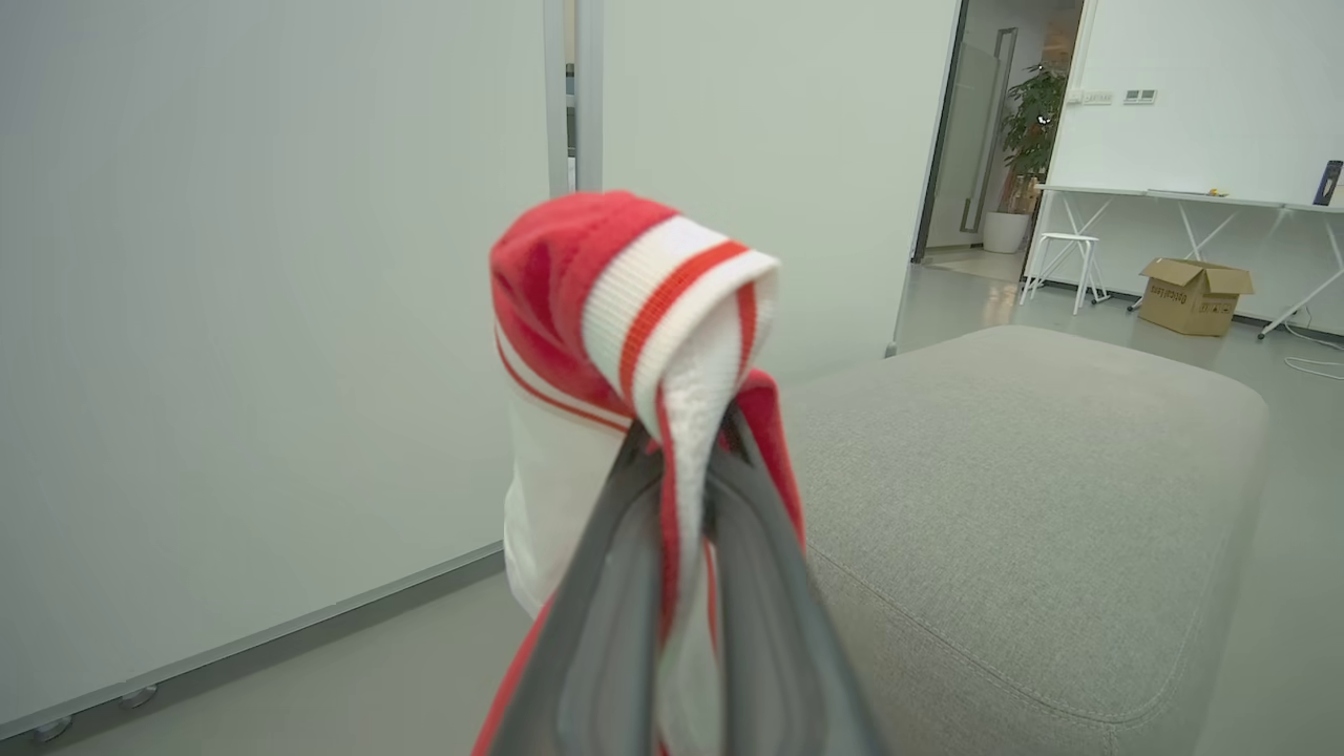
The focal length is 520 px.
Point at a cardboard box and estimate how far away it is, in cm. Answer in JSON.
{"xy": [1192, 295], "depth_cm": 242.5}
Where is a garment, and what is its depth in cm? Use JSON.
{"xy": [632, 292], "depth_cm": 7.2}
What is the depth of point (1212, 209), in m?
2.67
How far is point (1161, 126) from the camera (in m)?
2.75
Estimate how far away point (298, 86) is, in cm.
52.7
